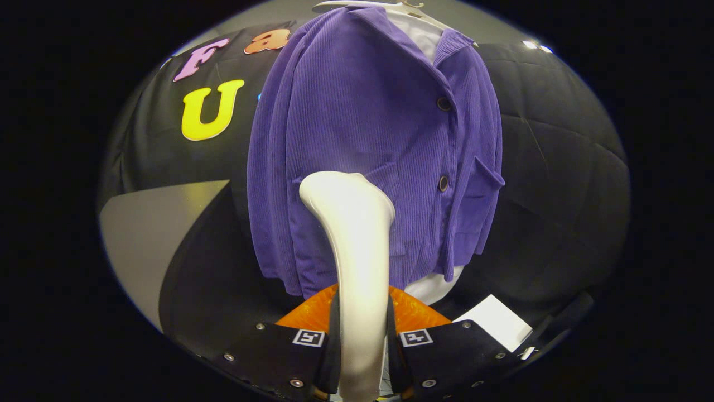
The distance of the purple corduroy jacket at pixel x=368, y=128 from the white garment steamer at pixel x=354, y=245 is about 14.9 centimeters.
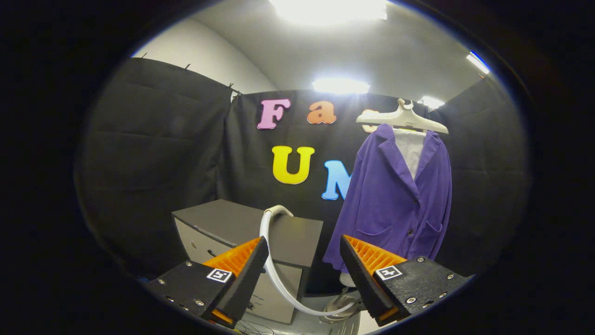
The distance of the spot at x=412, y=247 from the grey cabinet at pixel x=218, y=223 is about 65.1 centimeters.
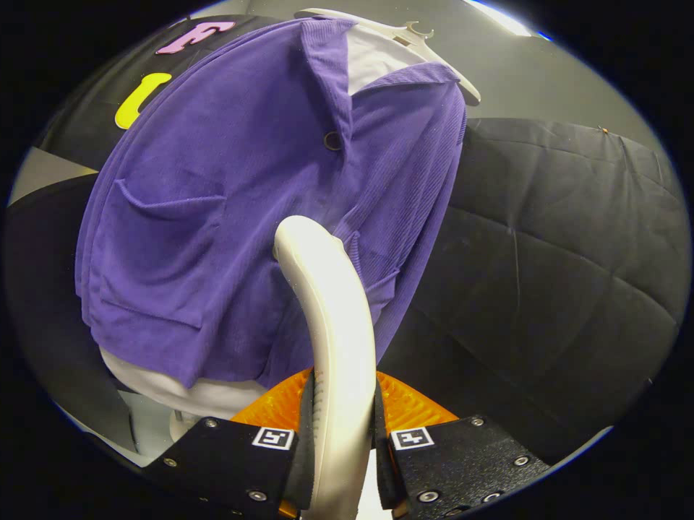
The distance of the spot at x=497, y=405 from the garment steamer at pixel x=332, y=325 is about 65.7 centimeters.
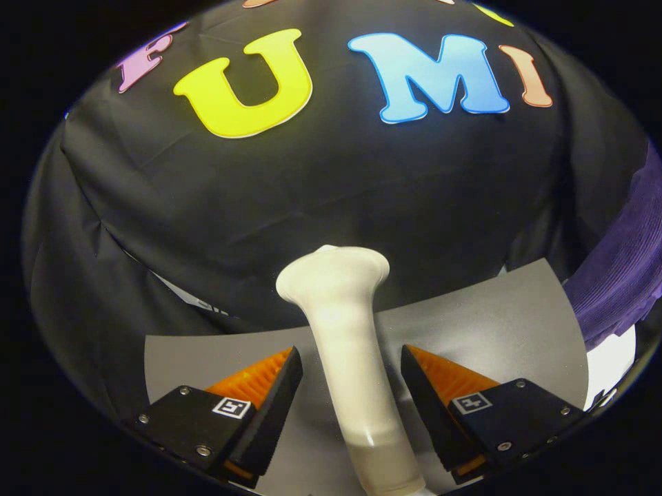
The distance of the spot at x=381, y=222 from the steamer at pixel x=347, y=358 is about 53.7 centimeters.
